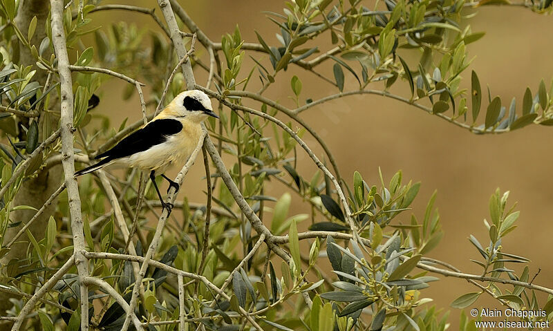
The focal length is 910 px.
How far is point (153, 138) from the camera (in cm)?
89.3
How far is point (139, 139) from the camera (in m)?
0.883
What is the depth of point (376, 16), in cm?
97.5
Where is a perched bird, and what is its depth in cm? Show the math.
Location: (162, 139)
Opposite edges: (76, 175), (210, 103)
Apparent size = √((210 − 76)² + (175 − 103)²) = 152 px
Physical size ≈ 15.0 cm
Distance from the camera = focal length × physical size / apparent size = 910 × 15.0 / 152 = 89.8 cm
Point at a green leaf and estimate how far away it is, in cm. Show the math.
Location: (294, 246)
Opposite edges: (292, 221), (298, 275)
Apparent size = √((298 − 292)² + (275 − 221)²) = 54 px
Physical size ≈ 4.2 cm
Distance from the camera = focal length × physical size / apparent size = 910 × 4.2 / 54 = 70.8 cm
